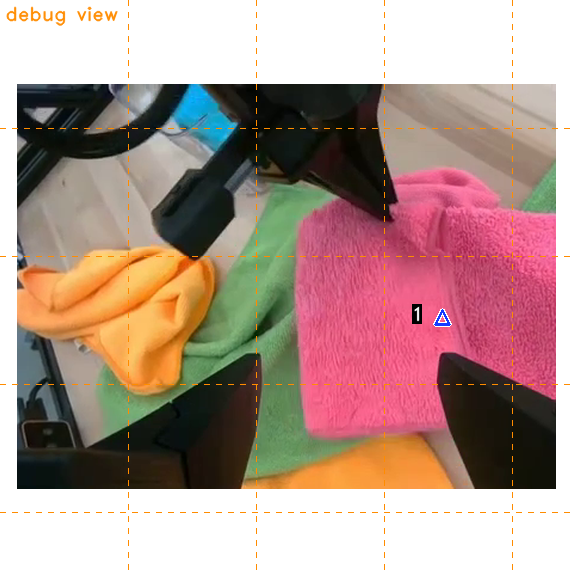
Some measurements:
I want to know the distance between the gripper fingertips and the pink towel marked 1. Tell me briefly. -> Around 156 mm to the pink towel marked 1.
